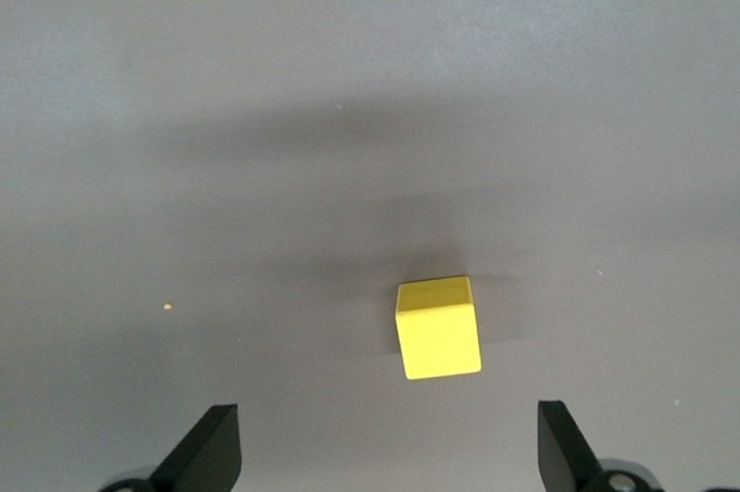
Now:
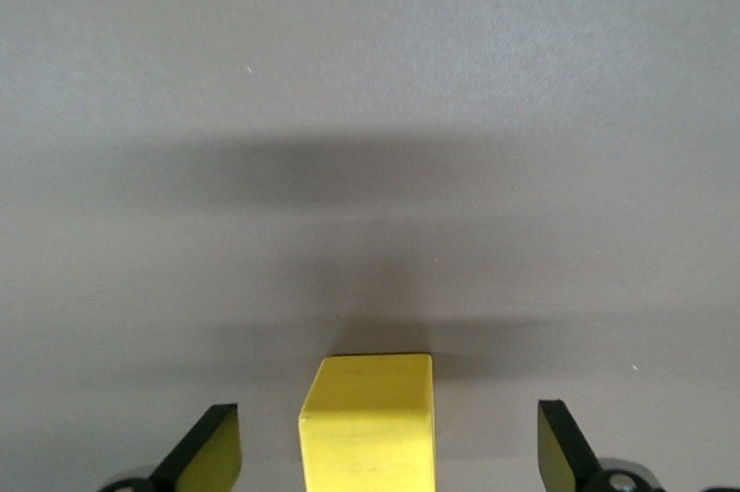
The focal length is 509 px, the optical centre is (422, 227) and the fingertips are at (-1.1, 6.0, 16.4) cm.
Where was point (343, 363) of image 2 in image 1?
[413, 285]
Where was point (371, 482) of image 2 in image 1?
[440, 350]
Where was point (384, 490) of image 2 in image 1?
[448, 354]
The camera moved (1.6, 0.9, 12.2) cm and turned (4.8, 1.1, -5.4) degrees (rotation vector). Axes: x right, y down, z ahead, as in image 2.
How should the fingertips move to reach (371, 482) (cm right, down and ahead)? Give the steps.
Same point in image 1: (440, 350)
Lens distortion: small
With the camera's turn undone = (440, 350) rotated by (-4.8, -1.1, 5.4) degrees = (417, 397)
Parallax in y = 397 - 482 = -85 px
Pixels from centre = 397 - 227 = 170 px
Depth = (focal length * move down - pixels from centre * move ahead) / parallax = (509 * 0.9 - 170 * 12.2) / (-85) = (458.1 - 2074) / (-85) = -1615.9 / (-85) = 19.0 cm
Right of the camera = (x - centre x) * depth / focal length = (371 - 422) * 19.0 / 509 = -1.9 cm
Down from the camera = (y - centre y) * depth / focal length = (482 - 227) * 19.0 / 509 = 9.5 cm
Offset = (right, down, depth) - fingertips = (-1.9, 9.5, 19.0) - (-1.1, 6.0, 16.4) = (-0.8, 3.5, 2.6) cm
Between the fingers? no
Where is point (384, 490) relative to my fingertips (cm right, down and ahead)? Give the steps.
Same point in image 1: (448, 354)
Lens distortion: small
With the camera's turn undone = (448, 354) rotated by (-4.8, -1.1, 5.4) degrees = (424, 402)
Parallax in y = 402 - 490 = -88 px
Pixels from centre = 402 - 227 = 175 px
Depth = (focal length * move down - pixels from centre * move ahead) / parallax = (509 * 0.9 - 175 * 12.2) / (-88) = (458.1 - 2135) / (-88) = -1676.9 / (-88) = 19.1 cm
Right of the camera = (x - centre x) * depth / focal length = (384 - 422) * 19.1 / 509 = -1.4 cm
Down from the camera = (y - centre y) * depth / focal length = (490 - 227) * 19.1 / 509 = 9.9 cm
Offset = (right, down, depth) - fingertips = (-1.4, 9.9, 19.1) - (-1.1, 6.0, 16.4) = (-0.3, 3.9, 2.7) cm
Between the fingers? no
